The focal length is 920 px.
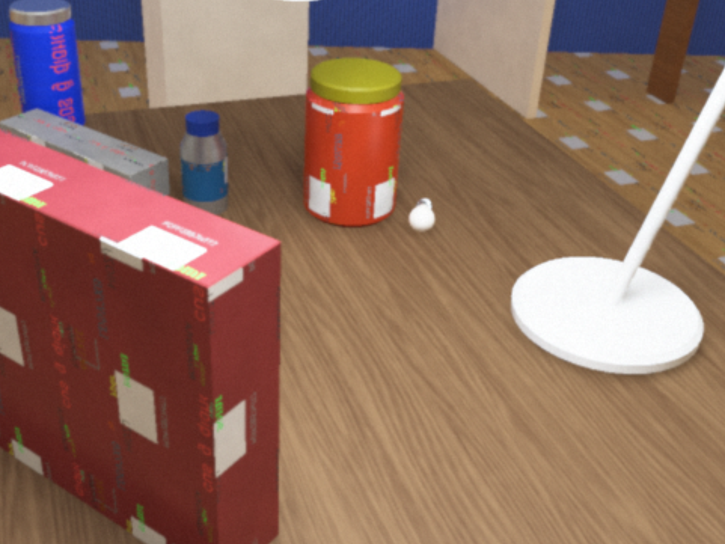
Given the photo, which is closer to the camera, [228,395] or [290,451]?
[228,395]

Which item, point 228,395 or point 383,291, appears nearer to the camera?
point 228,395

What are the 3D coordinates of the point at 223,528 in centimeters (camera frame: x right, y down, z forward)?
(-7.1, 13.1, 47.1)

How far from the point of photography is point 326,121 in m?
0.786

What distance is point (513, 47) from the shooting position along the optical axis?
9.043 feet

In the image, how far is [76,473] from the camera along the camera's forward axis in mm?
530

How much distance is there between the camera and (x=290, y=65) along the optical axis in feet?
6.891

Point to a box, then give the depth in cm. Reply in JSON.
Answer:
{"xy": [83, 327], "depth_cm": 45.8}

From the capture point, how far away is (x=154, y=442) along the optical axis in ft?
1.528

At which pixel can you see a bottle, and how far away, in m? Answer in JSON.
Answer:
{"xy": [204, 163], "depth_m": 0.815}

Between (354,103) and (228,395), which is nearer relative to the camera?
(228,395)

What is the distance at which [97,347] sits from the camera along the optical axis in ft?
1.505

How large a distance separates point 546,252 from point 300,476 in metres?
0.353

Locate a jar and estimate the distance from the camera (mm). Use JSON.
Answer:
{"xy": [351, 142], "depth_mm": 789}

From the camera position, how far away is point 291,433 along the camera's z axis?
60.2cm

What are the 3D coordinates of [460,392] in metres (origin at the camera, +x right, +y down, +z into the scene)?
(0.069, 0.084, 0.648)

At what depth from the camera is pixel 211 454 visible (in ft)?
1.445

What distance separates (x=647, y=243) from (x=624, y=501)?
20.6 cm

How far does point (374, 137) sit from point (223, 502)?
1.345ft

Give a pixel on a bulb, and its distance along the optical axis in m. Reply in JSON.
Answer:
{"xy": [422, 216], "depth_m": 0.825}

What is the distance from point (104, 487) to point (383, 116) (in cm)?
40.4
